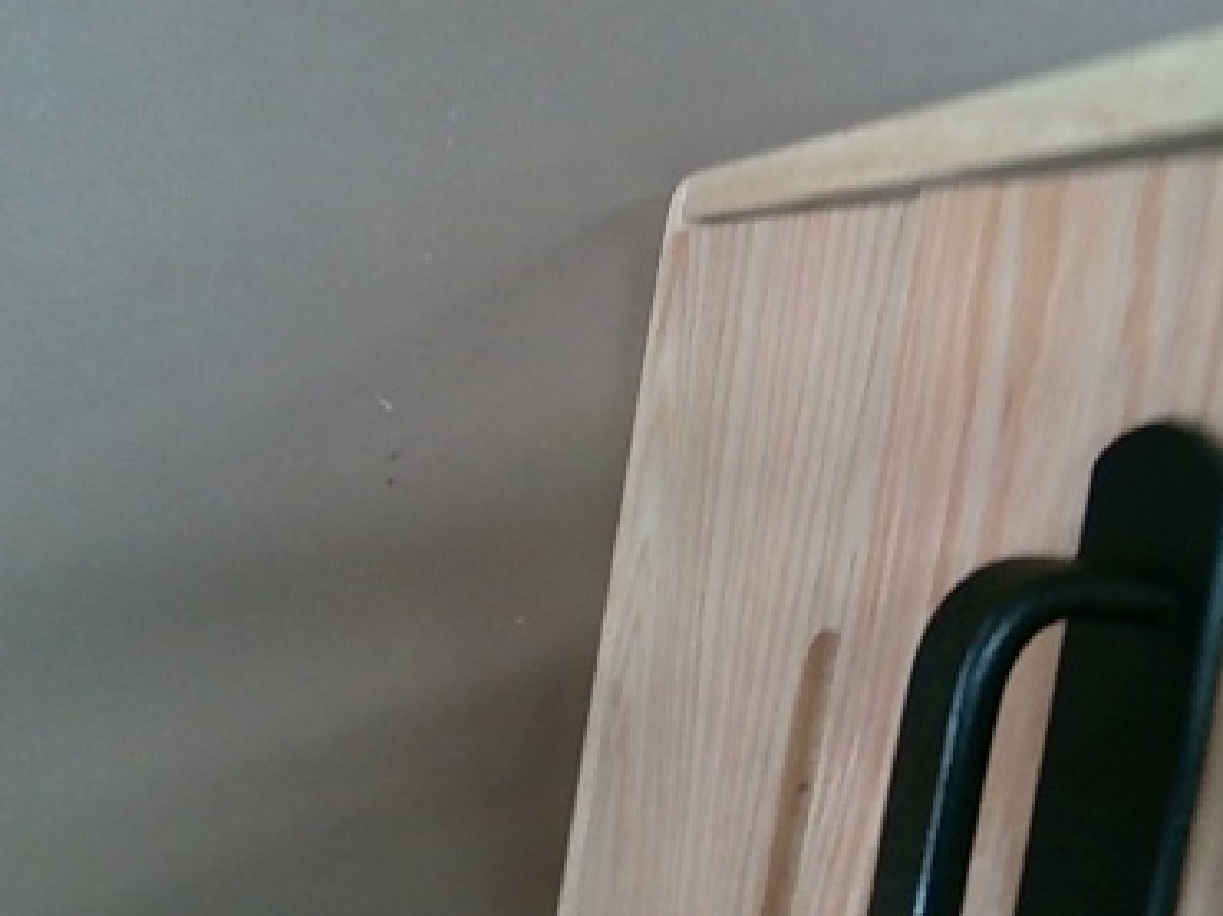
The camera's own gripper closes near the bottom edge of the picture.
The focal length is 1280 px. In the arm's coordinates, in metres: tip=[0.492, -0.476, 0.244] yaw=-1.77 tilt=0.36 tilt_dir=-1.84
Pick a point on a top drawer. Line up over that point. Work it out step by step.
Top drawer: pixel (1191, 785)
Going straight down, the gripper lands at: (354, 550)
Error right in the image ≈ 0.070 m
Error up in the image ≈ 0.018 m, after correcting for the viewing angle (in raw pixels, the point is below the landing spot)
Image right, in the arm's axes = (cos(yaw), sin(yaw)) = (cos(-1.77), sin(-1.77)) = (-0.198, -0.980)
Image up, in the arm's axes = (-sin(yaw), cos(yaw)) = (0.980, -0.198)
Move = error right × image right + error up × image up = 0.070 × (-0.198, -0.980) + 0.018 × (0.980, -0.198) = (0.004, -0.072) m
Target = tip + move = (0.492, -0.476) + (0.004, -0.072) = (0.496, -0.548) m
Distance to move = √(0.004² + (-0.072)²) = 0.072 m
Lined up before the move (within 0.02 m)? 0.072 ≥ 0.02, so no
